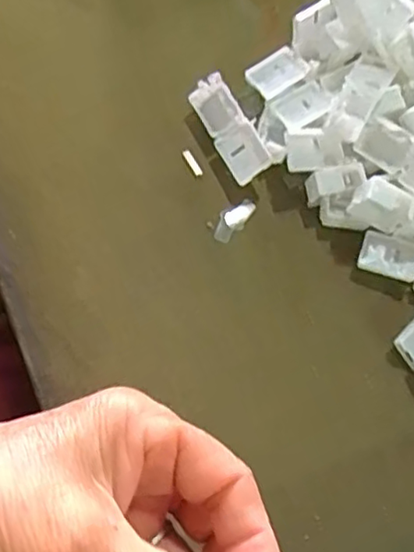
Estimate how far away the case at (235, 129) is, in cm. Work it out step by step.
Opposite edges: (201, 80), (258, 176)
Real span ≈ 5.5 cm
Apparent span = √((258 − 201)² + (176 − 80)²) = 112 px
Focal length ≈ 610 px
Depth = focal length × real span ÷ apparent span = 610 × 5.5 ÷ 112 = 30.0 cm
